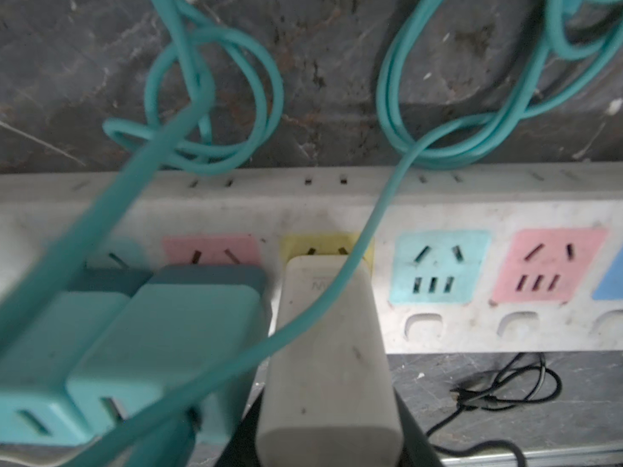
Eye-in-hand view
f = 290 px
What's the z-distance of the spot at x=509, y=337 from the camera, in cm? 12.4cm
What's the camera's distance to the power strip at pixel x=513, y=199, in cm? 9.2cm
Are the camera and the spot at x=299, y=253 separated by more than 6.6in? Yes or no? No
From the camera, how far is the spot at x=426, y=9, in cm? 8.6cm
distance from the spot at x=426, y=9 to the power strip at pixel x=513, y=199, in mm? 63mm
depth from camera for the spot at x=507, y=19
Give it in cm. 9.0cm
